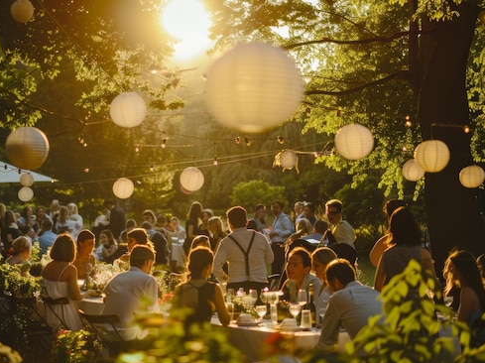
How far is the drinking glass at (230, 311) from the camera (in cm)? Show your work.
Edges: (229, 302), (230, 321)
True size ≈ 16.2 cm
Apparent size = √((230 − 229)² + (321 − 302)²) = 19 px
Focal length ≈ 950 px
Distance from the camera = focal length × true size ÷ apparent size = 950 × 16.2 ÷ 19 = 810.0 cm
